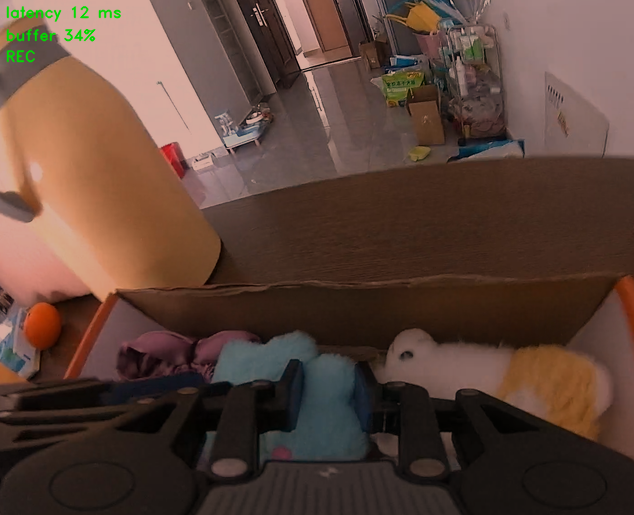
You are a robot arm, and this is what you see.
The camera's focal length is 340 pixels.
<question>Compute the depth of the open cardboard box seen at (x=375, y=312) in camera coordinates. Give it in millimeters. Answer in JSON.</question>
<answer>{"value_mm": 157}</answer>
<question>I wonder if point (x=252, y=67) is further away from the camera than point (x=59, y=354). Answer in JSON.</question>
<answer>{"value": true}</answer>
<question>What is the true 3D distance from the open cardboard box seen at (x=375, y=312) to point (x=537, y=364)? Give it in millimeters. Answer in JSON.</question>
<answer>{"value_mm": 79}</answer>
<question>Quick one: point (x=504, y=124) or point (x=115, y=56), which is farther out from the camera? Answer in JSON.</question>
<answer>{"value": "point (x=115, y=56)"}</answer>
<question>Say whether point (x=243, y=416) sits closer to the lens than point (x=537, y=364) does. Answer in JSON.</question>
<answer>{"value": true}</answer>
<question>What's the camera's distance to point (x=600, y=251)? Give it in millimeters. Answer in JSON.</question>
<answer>{"value_mm": 187}</answer>
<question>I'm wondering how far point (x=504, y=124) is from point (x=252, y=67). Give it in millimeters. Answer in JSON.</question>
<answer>{"value_mm": 2765}</answer>
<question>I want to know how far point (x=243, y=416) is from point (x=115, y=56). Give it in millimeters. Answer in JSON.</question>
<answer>{"value_mm": 2901}</answer>
